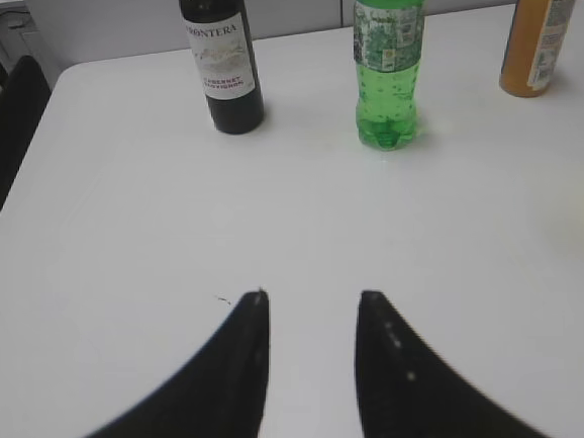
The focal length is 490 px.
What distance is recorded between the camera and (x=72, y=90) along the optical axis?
64.7cm

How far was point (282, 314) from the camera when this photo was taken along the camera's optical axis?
400 mm

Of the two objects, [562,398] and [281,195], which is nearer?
[562,398]

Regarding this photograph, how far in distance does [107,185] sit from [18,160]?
0.183 meters

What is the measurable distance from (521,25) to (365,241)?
28.2cm

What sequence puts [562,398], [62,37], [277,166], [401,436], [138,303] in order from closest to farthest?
1. [401,436]
2. [562,398]
3. [138,303]
4. [277,166]
5. [62,37]

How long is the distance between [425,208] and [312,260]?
11.9cm

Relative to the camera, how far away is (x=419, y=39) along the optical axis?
1.437 feet

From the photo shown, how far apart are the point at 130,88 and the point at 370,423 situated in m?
0.617

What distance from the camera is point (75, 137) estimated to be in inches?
22.82

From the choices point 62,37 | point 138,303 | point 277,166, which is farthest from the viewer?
point 62,37

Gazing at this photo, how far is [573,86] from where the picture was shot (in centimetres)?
56.5

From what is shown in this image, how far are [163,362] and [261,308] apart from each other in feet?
0.989

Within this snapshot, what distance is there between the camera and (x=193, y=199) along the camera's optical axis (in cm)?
49.5

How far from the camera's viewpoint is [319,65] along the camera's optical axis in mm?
641

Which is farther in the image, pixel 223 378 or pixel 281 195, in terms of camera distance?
pixel 281 195

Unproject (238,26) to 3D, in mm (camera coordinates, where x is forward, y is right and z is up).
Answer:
(480, -52, 188)

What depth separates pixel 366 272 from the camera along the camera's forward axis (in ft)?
1.374

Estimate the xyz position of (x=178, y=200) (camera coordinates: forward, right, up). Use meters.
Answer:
(0.496, -0.113, 0.018)

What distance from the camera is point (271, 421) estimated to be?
13.64 inches

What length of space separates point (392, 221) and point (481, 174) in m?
0.108

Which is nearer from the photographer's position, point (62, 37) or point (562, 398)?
point (562, 398)

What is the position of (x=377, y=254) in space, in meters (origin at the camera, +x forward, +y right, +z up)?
(0.430, 0.074, -0.031)
